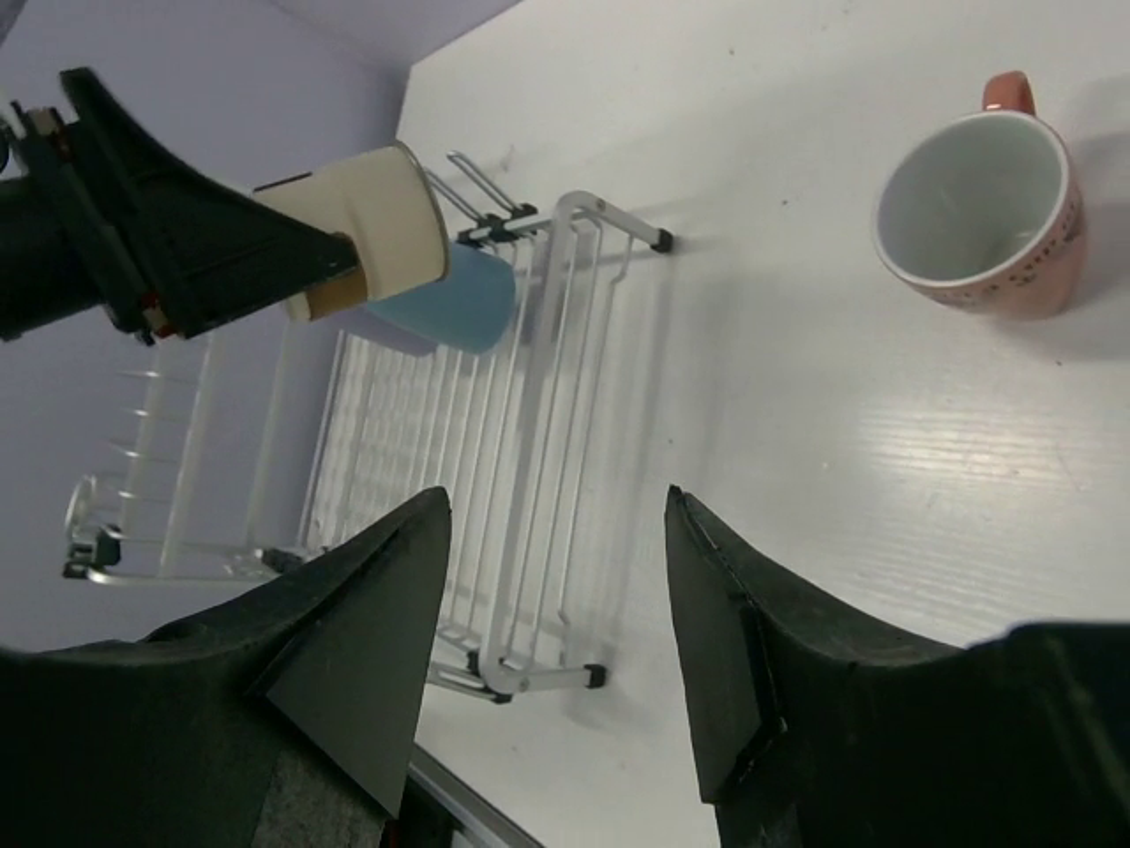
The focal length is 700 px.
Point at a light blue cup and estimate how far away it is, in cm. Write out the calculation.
Location: (461, 310)
Edges: (428, 338), (461, 247)
Apparent size = √((461 − 428)² + (338 − 247)²) = 97 px
True size ≈ 7.0 cm
Depth = focal length × true size / apparent size = 700 × 7.0 / 97 = 50.5 cm
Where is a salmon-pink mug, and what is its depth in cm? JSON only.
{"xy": [979, 225], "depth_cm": 30.7}
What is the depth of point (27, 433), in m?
0.644
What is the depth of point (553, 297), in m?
0.419
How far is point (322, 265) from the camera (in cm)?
31.3
